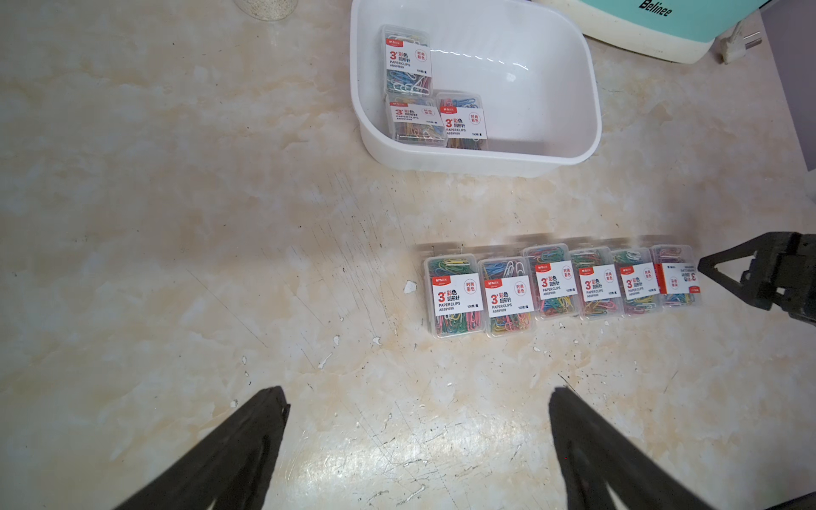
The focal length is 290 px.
State the distance between the gripper fingertips and the box seen at (507, 105). Give it in cm. Tell me briefly.
Answer:
About 33.3 centimetres straight-line.
